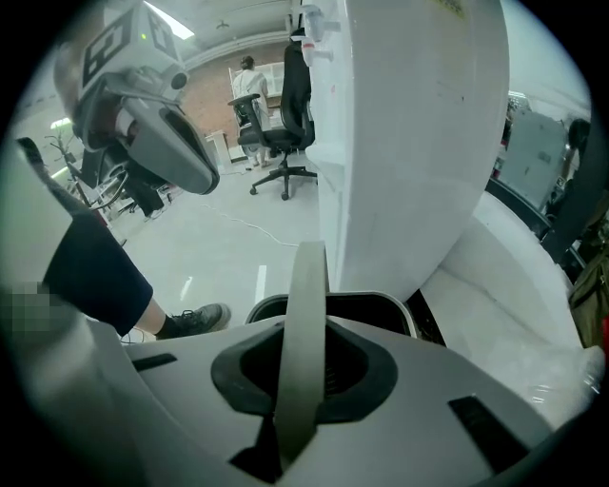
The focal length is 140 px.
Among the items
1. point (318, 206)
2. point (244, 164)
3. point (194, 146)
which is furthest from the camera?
point (244, 164)

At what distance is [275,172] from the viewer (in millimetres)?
1238

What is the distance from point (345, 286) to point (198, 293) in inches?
25.94

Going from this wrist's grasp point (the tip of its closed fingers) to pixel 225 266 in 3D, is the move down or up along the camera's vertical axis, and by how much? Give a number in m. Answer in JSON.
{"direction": "down", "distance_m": 0.052}

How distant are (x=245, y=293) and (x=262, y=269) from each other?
13.5cm

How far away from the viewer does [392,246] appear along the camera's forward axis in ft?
0.744

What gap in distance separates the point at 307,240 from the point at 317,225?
0.441ft

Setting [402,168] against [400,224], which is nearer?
[402,168]

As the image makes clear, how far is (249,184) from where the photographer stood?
5.008 feet

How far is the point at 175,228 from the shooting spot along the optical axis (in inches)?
39.65

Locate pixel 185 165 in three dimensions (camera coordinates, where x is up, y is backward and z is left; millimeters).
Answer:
(63, -84, 96)

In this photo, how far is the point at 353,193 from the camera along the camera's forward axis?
16.0 centimetres

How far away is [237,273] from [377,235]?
0.632 metres

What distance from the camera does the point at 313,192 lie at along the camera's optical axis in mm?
1190

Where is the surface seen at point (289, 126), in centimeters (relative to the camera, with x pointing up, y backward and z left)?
(83.3, -81.5, 11.7)

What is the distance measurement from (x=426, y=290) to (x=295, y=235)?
652mm

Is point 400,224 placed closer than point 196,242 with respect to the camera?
Yes

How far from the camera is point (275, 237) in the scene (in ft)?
2.637

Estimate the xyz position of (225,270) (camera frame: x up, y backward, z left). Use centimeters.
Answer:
(-12.1, -65.3, 40.2)

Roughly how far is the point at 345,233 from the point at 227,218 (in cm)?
107.4

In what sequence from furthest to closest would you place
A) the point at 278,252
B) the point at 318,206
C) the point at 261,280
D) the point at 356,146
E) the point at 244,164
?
1. the point at 244,164
2. the point at 318,206
3. the point at 278,252
4. the point at 261,280
5. the point at 356,146

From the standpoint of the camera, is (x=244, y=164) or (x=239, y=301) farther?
(x=244, y=164)

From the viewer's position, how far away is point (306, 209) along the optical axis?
995 millimetres

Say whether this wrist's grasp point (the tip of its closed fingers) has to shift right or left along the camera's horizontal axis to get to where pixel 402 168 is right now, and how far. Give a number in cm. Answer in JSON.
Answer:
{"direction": "right", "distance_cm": 11.7}

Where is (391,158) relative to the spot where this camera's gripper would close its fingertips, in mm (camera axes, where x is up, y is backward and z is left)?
(149, -22, -100)

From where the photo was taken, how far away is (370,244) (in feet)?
0.726

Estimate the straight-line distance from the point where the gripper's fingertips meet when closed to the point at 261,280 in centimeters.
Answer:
54.2
